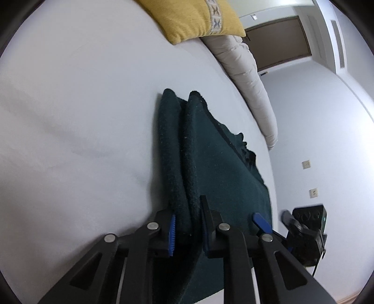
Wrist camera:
I need to know which of the point at column 136, row 126 and the white bed sheet at column 82, row 116 is farther from the camera. Use a full sentence.
Between the point at column 136, row 126 and the white bed sheet at column 82, row 116, the more distant from the lens is the point at column 136, row 126.

What's nearer the camera in this picture, the point at column 147, row 208 or the point at column 242, row 112? Use a full sentence.
Of the point at column 147, row 208 and the point at column 242, row 112, nearest the camera position is the point at column 147, row 208.

How far off is the white bed sheet at column 82, row 116 from the point at column 147, row 208? Use a full sentence.
Measured point to point, the point at column 147, row 208 and the white bed sheet at column 82, row 116 are 8.2 cm apart.

In the actual world, the point at column 136, row 126 is how far from the beige duvet at column 247, row 77? Use a full sentence.
The distance from the point at column 136, row 126 to the beige duvet at column 247, row 77 is 65.7 cm.

How far does the camera sit from the beige duvet at column 247, row 77? Use a full sentence.
The beige duvet at column 247, row 77 sits 54.7 cm from the camera.

which one closer to camera, the point at column 120, row 101 or the point at column 251, row 51? Use a full sentence.
Of the two, the point at column 120, row 101 and the point at column 251, row 51, the one nearest the camera is the point at column 120, row 101.

Is the point at column 271, row 172 in front of the point at column 228, row 107, as seen from the camera? Answer yes or no.
no

